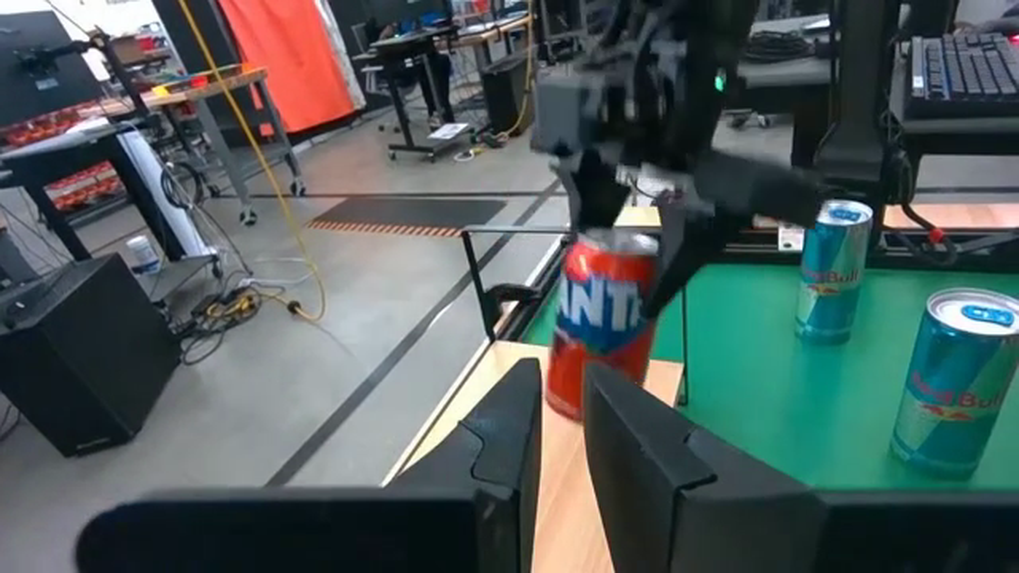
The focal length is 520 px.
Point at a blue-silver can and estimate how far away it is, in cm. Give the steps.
Position in the image: (836, 244)
Edge pixels: (820, 341), (843, 201)
Span in pixels = sqrt((843 - 820)^2 + (341 - 201)^2) = 142 px
Physical span: about 13.8 cm
Depth = focal length * physical span / span in pixels = 520 * 13.8 / 142 = 50.5 cm
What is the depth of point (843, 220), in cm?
45.5
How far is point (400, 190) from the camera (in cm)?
380.1
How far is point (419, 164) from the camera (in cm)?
425.2
